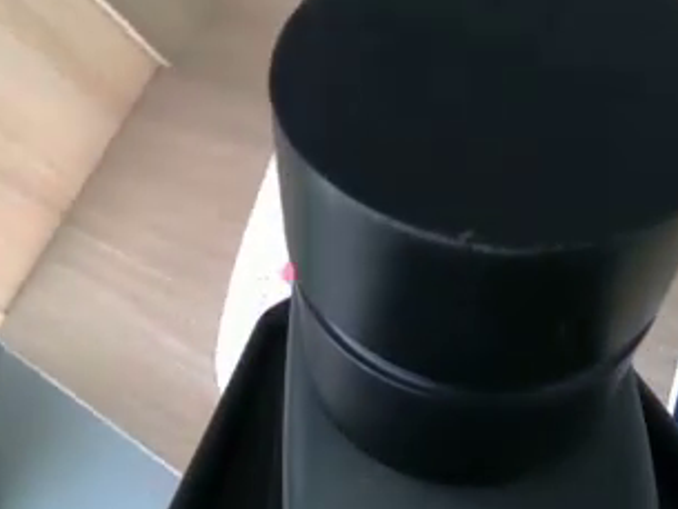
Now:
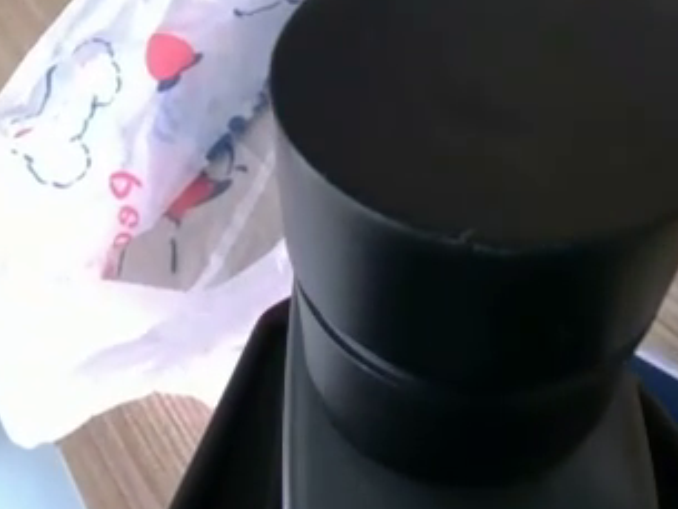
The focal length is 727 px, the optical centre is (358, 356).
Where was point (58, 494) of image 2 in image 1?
out of view
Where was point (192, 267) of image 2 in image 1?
hidden
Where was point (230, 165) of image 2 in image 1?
hidden
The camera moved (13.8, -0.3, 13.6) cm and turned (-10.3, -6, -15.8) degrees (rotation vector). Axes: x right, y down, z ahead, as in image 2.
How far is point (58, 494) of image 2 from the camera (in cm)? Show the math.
Same point in image 1: out of view, so can't triangulate
Estimated depth ≈ 135.1 cm
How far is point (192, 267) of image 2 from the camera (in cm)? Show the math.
Same point in image 1: hidden, so can't triangulate
Estimated depth ≈ 35.3 cm
